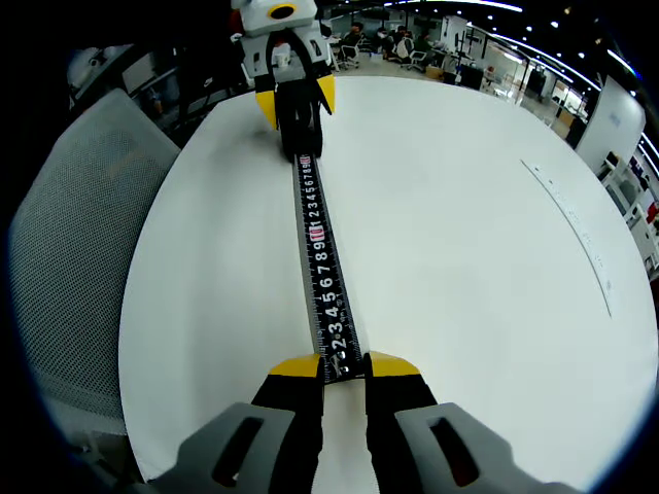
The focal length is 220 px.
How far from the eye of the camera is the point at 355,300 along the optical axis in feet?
0.476

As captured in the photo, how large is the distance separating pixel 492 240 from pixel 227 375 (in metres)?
0.244

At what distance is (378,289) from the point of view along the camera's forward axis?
0.487ft

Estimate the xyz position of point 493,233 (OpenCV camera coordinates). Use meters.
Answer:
(0.151, -0.019, 0.172)

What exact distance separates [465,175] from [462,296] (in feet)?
0.515

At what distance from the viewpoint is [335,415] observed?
10.5 cm

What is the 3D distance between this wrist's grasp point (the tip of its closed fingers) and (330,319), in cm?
2.3

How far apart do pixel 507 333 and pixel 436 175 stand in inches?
6.90

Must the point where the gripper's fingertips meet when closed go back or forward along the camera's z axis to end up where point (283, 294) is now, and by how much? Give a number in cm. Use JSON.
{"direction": "forward", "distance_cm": 2.3}

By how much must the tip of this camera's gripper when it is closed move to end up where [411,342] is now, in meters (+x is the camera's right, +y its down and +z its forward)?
(0.044, -0.004, 0.003)

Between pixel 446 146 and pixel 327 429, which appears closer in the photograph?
pixel 327 429

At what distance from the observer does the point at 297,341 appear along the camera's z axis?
5.16 inches

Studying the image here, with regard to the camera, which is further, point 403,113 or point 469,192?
point 403,113

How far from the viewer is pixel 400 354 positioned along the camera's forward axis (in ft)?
0.409

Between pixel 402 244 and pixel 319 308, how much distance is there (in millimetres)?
82

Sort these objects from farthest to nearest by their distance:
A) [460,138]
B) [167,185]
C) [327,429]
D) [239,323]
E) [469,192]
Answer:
[460,138] → [167,185] → [469,192] → [239,323] → [327,429]

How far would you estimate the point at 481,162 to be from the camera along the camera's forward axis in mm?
235

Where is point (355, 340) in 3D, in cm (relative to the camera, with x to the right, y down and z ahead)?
(1.0, 5.1, 12.1)

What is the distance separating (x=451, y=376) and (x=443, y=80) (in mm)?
4887

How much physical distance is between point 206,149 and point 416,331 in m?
0.365

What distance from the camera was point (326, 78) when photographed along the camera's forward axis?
18.4 cm

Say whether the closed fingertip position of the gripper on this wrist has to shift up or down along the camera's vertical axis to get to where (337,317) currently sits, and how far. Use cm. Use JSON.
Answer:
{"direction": "up", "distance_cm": 2.3}

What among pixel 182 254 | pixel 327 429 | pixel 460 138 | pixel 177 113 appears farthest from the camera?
pixel 177 113

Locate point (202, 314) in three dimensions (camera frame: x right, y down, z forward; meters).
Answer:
(-0.103, 0.047, 0.139)

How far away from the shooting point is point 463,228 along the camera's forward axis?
0.573ft

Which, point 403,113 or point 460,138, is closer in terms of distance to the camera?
point 460,138

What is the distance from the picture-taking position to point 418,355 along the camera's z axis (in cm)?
12.3
